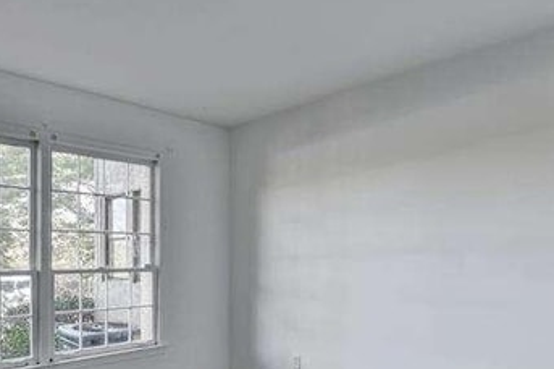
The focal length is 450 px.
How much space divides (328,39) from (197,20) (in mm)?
779

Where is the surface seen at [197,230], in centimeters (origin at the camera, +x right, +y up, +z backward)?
(-73, -43, -399)

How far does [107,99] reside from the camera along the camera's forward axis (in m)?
3.38

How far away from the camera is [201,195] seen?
406 cm

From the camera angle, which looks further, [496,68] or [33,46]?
[496,68]

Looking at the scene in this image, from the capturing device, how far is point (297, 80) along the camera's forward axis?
335cm

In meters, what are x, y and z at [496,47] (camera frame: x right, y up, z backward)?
(1.22, 0.75, -2.98)

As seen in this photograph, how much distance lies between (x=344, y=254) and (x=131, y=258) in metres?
1.68

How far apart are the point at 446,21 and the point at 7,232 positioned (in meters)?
2.87

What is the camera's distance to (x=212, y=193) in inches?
165

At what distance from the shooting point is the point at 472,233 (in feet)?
9.52

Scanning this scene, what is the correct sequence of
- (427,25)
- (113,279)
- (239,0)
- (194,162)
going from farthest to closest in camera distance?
(194,162) → (113,279) → (427,25) → (239,0)

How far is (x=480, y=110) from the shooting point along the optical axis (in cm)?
298

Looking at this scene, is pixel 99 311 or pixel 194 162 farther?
pixel 194 162

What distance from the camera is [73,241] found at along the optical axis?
9.95ft

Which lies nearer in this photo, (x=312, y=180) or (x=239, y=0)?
(x=239, y=0)

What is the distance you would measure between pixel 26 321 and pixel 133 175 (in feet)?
4.66

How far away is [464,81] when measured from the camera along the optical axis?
3068 millimetres

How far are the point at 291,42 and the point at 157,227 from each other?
1783mm

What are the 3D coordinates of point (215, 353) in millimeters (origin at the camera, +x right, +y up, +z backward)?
(-580, -1591, -3999)

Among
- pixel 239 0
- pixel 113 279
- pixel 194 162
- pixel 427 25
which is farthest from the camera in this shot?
pixel 194 162

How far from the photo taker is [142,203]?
362 centimetres

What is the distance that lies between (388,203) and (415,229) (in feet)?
0.87
